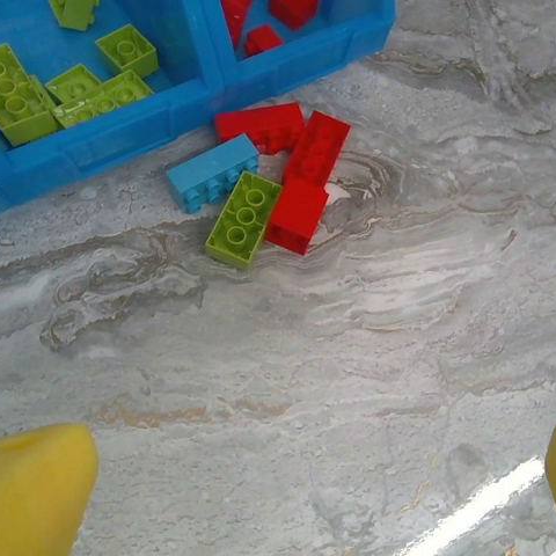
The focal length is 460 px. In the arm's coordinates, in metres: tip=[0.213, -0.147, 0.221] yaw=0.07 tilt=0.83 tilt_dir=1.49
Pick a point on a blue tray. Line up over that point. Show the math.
Blue tray: at (204, 80)
Going straight down, the gripper lands at: (266, 454)
Offset right in the picture ≈ -0.054 m
Offset up in the picture ≈ 0.229 m
Picture right, in the arm's axes = (cos(yaw), sin(yaw)) = (cos(0.07), sin(0.07)) = (0.998, 0.070)
Picture up, in the arm's axes = (-sin(yaw), cos(yaw)) = (-0.070, 0.998)
Move = offset right × picture right + offset up × picture up = -0.054 × (0.998, 0.070) + 0.229 × (-0.070, 0.998) = (-0.070, 0.225) m
Goal = tip + move = (0.213, -0.147) + (-0.070, 0.225) = (0.143, 0.078) m
Length of the move = √((-0.070)² + 0.225²) = 0.236 m
Lined up before the move (within 0.02 m)? 0.236 ≥ 0.02, so no
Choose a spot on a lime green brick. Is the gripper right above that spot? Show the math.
Lime green brick: at (234, 240)
Going straight down, the gripper lands at: (266, 454)
Offset right in the picture ≈ -0.028 m
Offset up in the picture ≈ 0.141 m
Picture right, in the arm's axes = (cos(yaw), sin(yaw)) = (cos(0.07), sin(0.07)) = (0.998, 0.070)
Picture up, in the arm's axes = (-sin(yaw), cos(yaw)) = (-0.070, 0.998)
Move = offset right × picture right + offset up × picture up = -0.028 × (0.998, 0.070) + 0.141 × (-0.070, 0.998) = (-0.038, 0.139) m
Goal = tip + move = (0.213, -0.147) + (-0.038, 0.139) = (0.175, -0.008) m
Length of the move = √((-0.038)² + 0.139²) = 0.144 m
Lined up (within 0.02 m)? 0.144 ≥ 0.02, so no
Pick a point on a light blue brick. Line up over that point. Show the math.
Light blue brick: at (206, 178)
Going straight down, the gripper lands at: (266, 454)
Offset right in the picture ≈ -0.049 m
Offset up in the picture ≈ 0.174 m
Picture right, in the arm's axes = (cos(yaw), sin(yaw)) = (cos(0.07), sin(0.07)) = (0.998, 0.070)
Picture up, in the arm's axes = (-sin(yaw), cos(yaw)) = (-0.070, 0.998)
Move = offset right × picture right + offset up × picture up = -0.049 × (0.998, 0.070) + 0.174 × (-0.070, 0.998) = (-0.061, 0.170) m
Goal = tip + move = (0.213, -0.147) + (-0.061, 0.170) = (0.152, 0.023) m
Length of the move = √((-0.061)² + 0.170²) = 0.181 m
Lined up before the move (within 0.02 m)? 0.181 ≥ 0.02, so no
